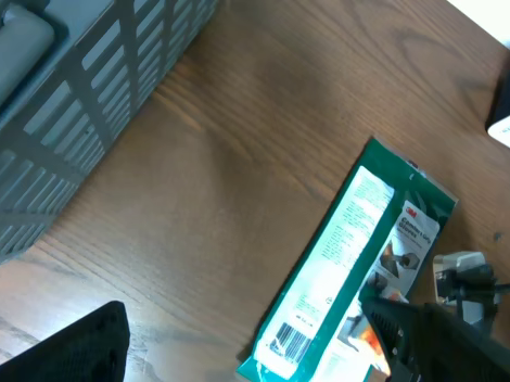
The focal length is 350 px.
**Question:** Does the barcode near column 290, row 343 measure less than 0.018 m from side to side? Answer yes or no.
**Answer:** no

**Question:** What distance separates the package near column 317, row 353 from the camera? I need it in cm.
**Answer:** 36.6 cm

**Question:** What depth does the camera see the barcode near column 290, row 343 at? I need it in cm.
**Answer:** 36.0 cm

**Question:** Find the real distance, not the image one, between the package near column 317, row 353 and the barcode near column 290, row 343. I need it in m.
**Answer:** 0.032 m

